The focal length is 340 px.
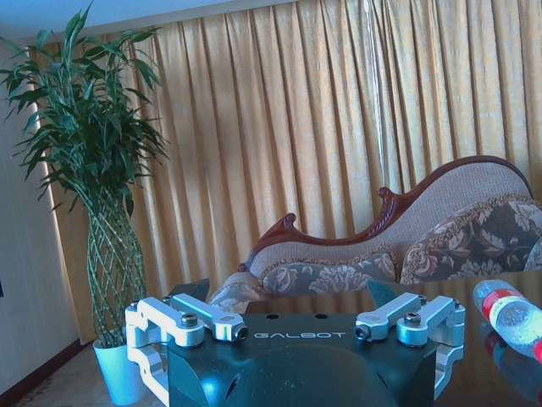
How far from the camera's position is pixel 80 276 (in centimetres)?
258.7

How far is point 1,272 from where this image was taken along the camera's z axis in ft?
6.75

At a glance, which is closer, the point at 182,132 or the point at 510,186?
the point at 510,186

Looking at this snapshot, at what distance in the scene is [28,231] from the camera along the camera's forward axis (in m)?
2.29

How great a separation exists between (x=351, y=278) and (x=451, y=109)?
5.183 ft

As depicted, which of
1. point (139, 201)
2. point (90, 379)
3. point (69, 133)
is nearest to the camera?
point (69, 133)

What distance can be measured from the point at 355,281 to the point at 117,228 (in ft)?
4.36

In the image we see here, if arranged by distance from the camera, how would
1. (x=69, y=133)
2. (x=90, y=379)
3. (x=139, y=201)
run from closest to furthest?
(x=69, y=133) < (x=90, y=379) < (x=139, y=201)

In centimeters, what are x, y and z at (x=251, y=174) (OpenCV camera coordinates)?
(-15.6, -25.2, 249.8)

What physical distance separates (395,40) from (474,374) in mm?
2494

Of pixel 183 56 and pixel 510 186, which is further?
pixel 183 56

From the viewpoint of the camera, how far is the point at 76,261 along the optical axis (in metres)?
2.58

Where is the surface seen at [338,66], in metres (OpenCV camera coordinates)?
(0.470, -1.015, 2.390)

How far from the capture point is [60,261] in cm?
254.6

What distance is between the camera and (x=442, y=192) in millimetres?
1858

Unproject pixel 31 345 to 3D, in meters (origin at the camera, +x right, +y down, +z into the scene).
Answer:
(-1.600, 0.912, 2.196)

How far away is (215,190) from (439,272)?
160.9 centimetres

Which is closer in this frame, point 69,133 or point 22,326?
point 69,133

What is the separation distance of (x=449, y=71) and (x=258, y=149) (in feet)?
4.87

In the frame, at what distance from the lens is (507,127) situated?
2.38 meters

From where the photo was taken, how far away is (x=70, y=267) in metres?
2.58

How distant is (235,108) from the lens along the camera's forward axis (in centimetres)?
246.2

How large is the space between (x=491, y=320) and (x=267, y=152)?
2.10 m
